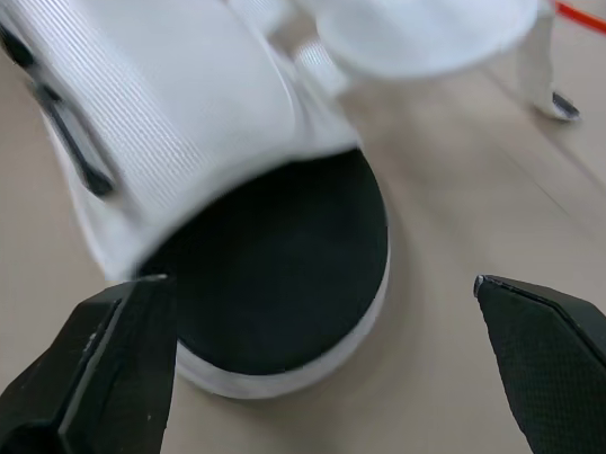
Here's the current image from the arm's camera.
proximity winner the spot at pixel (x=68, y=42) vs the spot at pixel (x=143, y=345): the spot at pixel (x=143, y=345)
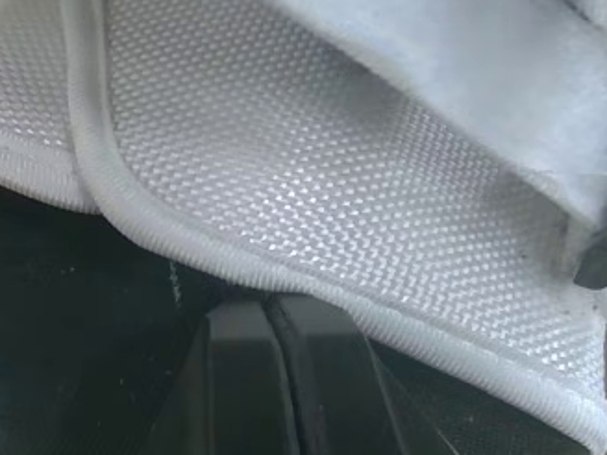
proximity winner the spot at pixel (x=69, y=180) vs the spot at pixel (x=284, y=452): the spot at pixel (x=284, y=452)
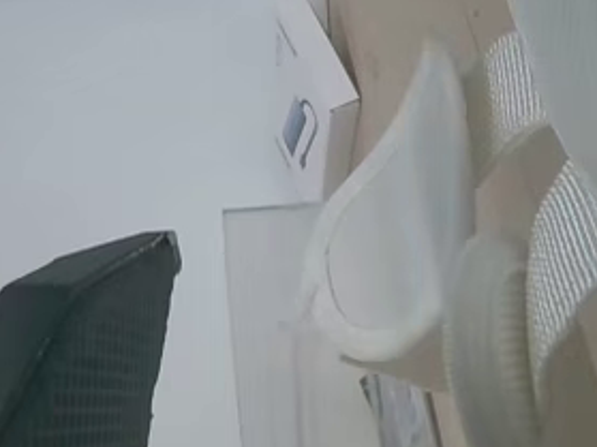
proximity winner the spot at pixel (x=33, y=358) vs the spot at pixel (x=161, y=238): the spot at pixel (x=33, y=358)
